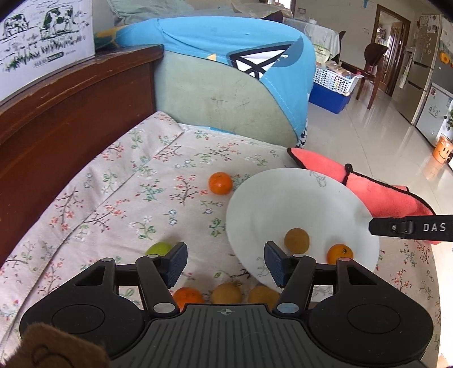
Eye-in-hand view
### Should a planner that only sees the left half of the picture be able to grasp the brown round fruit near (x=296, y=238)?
No.

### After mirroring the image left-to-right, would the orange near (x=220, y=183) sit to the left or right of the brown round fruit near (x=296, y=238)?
Right.

